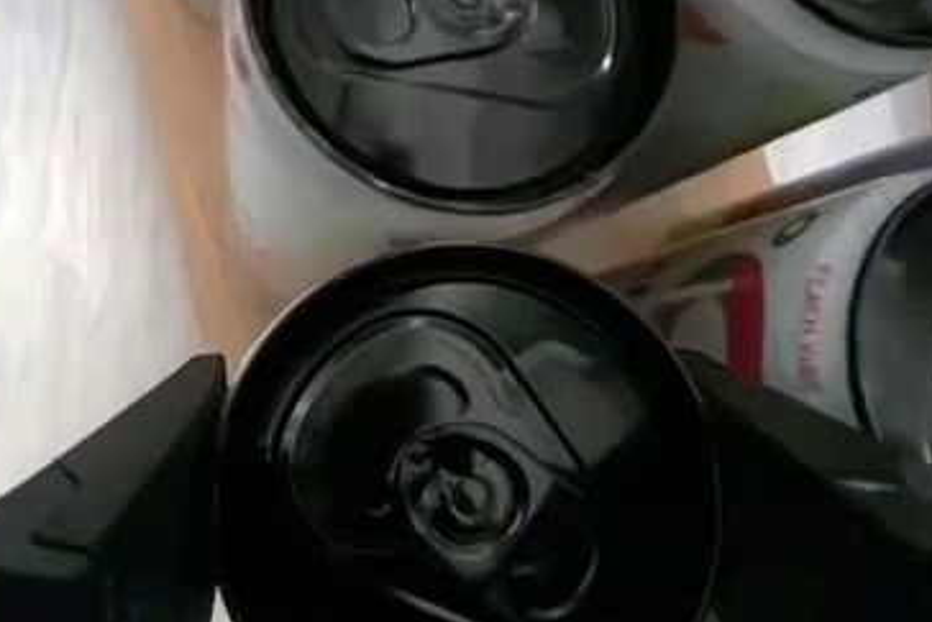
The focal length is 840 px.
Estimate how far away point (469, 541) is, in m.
0.085
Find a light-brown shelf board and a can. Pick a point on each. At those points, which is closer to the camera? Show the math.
Light-brown shelf board: pixel (177, 39), depth ≈ 25.1 cm
Can: pixel (467, 497), depth ≈ 8.6 cm
Depths: 8.6 < 25.1
Closer to the camera: can
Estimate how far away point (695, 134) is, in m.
0.143
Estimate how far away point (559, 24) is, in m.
0.106
